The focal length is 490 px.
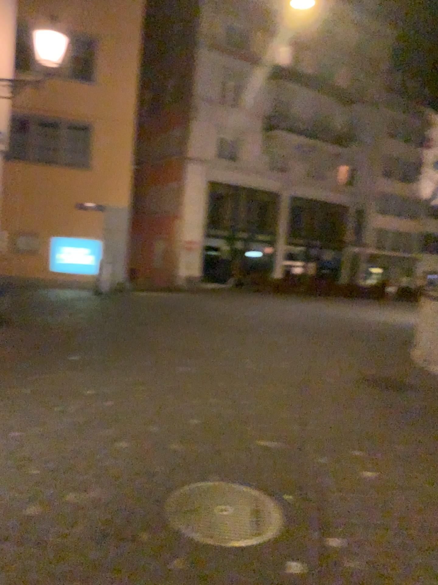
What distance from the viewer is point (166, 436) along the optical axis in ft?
13.4

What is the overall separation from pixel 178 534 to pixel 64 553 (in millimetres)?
608

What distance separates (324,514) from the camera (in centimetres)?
306

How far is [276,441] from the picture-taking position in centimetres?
418

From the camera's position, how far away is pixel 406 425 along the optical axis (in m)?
4.73

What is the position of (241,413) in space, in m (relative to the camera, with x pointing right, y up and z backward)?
(0.23, -1.22, -4.74)

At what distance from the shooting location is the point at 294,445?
411 cm

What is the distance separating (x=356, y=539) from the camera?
9.23ft

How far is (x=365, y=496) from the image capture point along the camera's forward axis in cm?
332

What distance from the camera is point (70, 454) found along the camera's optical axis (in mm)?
3584

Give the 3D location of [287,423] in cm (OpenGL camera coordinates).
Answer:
(65, -127, -460)

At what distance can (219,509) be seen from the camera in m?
3.03

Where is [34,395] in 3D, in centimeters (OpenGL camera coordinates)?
(-177, -105, -477)

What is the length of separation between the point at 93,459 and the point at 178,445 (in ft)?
2.27
